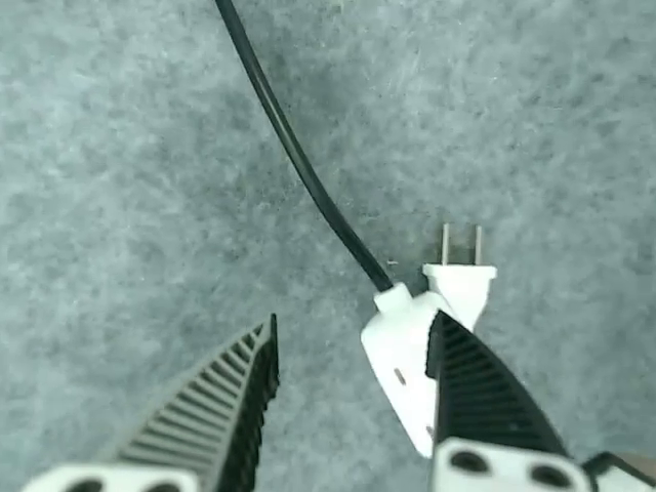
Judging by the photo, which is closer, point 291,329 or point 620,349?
point 291,329

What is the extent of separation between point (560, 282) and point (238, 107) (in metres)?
0.126

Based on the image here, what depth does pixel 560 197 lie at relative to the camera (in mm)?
162

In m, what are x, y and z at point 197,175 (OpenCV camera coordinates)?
(-0.036, -0.020, 0.141)

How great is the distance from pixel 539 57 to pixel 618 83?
0.031 meters

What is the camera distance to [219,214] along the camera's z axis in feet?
0.469

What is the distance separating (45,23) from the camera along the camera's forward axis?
5.13 inches

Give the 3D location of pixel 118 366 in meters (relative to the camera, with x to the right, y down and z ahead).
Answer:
(-0.060, 0.038, 0.140)

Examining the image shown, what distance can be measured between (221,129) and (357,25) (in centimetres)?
5.2

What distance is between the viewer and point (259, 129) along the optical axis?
0.143 m

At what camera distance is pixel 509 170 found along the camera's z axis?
0.158 m

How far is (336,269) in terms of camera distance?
15.2 cm

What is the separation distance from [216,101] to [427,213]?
76mm

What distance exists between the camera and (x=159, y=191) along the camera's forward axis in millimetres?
140

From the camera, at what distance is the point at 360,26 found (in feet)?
0.469

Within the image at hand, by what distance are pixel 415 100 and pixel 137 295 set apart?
10.5 centimetres

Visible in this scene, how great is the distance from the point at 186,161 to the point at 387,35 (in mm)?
73

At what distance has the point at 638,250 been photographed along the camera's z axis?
0.171m

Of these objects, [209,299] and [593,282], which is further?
[593,282]

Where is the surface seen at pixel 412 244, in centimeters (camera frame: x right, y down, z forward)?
(3.2, 0.1, 15.6)
